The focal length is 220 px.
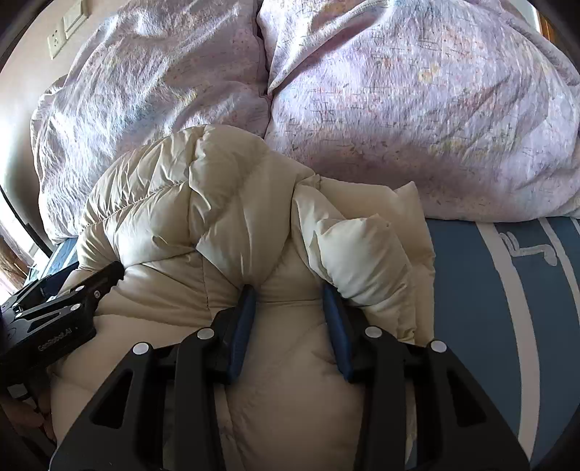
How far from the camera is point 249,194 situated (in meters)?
0.101

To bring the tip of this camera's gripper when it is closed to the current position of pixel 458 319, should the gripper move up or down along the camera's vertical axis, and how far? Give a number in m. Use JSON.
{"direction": "down", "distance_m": 0.023}

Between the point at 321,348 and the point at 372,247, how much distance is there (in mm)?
47

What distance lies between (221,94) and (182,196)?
0.543 ft

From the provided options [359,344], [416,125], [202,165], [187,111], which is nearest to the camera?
[359,344]

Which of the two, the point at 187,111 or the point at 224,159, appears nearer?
the point at 224,159

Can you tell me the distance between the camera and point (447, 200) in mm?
172

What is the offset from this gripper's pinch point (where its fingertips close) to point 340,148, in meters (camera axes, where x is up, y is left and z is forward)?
(0.117, -0.047, 0.062)

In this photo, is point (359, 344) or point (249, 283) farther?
point (249, 283)

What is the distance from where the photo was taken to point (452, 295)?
13.3 centimetres

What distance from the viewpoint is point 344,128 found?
0.595 ft

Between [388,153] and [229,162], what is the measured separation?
14.4 centimetres

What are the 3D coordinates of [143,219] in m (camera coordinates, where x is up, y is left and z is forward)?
(0.009, 0.080, 0.105)

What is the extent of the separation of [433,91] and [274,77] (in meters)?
0.158

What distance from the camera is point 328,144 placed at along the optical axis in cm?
19.4

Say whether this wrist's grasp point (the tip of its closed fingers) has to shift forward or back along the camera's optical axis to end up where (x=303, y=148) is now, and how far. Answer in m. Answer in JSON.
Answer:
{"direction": "forward", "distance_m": 0.075}

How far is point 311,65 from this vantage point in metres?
0.165

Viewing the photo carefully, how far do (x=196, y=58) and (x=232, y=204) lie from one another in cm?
19.2

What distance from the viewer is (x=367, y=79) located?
0.472 feet

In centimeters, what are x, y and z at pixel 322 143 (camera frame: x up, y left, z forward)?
(8.7, -3.2, 19.6)

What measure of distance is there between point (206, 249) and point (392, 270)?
0.268ft

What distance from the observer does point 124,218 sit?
116mm

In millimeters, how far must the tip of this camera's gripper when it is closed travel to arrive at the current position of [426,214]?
153

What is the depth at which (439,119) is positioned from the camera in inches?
5.41

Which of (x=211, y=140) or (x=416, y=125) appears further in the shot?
(x=416, y=125)

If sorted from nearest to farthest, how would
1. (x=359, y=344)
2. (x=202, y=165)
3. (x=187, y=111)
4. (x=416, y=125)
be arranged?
(x=359, y=344)
(x=202, y=165)
(x=416, y=125)
(x=187, y=111)

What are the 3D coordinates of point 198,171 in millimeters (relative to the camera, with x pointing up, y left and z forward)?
(30, 42, 95)
